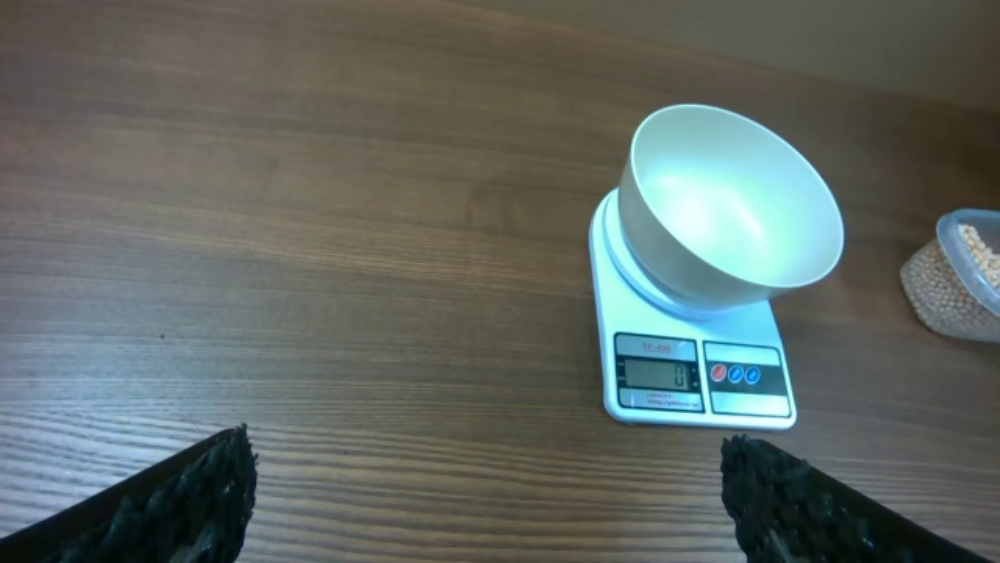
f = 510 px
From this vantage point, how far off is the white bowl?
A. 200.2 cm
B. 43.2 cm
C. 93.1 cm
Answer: B. 43.2 cm
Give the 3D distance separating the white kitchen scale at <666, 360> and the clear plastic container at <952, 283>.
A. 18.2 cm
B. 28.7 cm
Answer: B. 28.7 cm
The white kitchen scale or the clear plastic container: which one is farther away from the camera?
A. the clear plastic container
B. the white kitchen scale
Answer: A. the clear plastic container
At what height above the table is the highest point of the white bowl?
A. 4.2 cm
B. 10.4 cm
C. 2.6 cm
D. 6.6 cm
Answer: B. 10.4 cm
